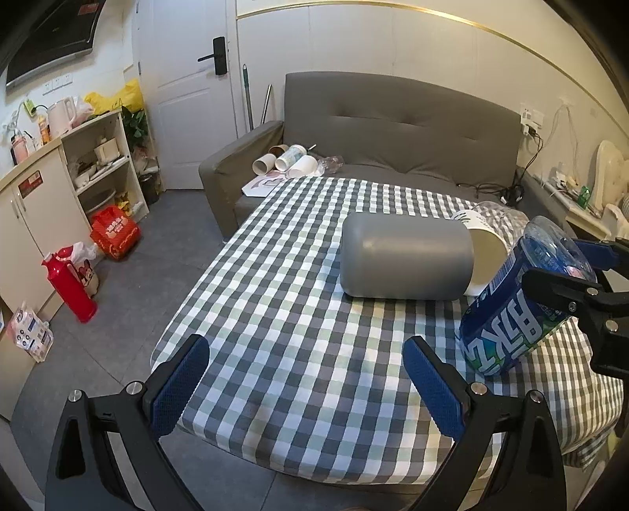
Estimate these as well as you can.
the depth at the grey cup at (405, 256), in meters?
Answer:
The camera is 0.161 m from the grey cup at (405, 256).
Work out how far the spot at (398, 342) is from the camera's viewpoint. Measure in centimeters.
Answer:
It's about 17.1 cm away.
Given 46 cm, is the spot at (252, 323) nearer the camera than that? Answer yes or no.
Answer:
yes
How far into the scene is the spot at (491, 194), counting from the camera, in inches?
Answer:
Looks like 32.8 in.
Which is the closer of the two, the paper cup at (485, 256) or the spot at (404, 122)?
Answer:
the paper cup at (485, 256)
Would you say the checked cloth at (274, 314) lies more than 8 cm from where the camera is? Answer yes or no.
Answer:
yes
